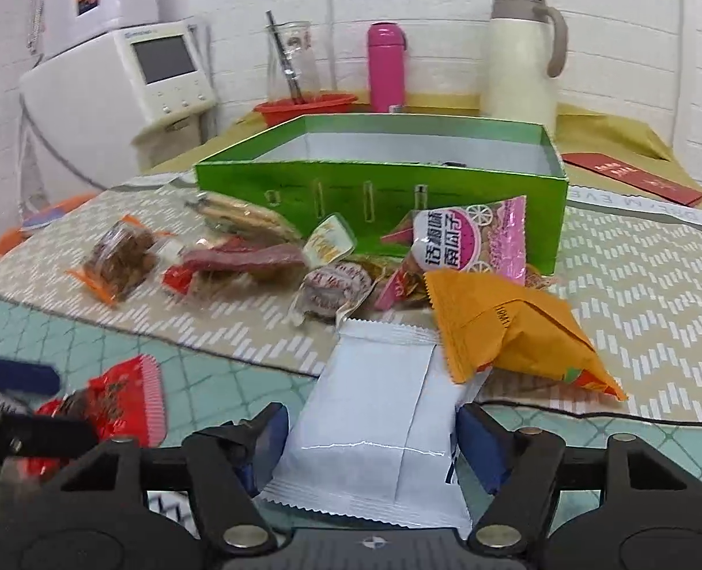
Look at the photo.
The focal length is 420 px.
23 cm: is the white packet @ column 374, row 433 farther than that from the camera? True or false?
false

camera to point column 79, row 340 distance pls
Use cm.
24.9

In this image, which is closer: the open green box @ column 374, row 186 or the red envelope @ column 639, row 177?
open green box

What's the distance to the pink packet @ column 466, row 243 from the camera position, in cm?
23.4

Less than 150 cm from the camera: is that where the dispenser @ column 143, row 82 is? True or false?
true

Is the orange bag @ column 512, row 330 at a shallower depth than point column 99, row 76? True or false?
true

